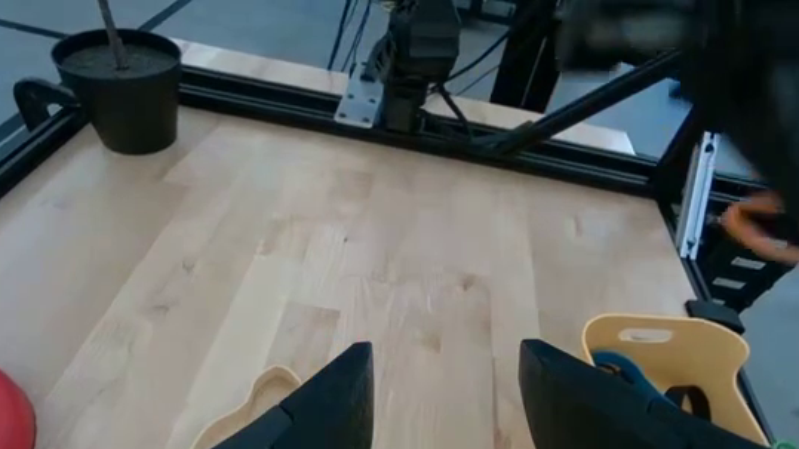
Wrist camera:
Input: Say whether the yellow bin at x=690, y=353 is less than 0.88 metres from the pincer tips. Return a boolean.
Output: true
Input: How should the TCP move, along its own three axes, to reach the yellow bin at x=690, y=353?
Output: 0.227 metres to the right, 0.141 metres down, 0.249 metres forward
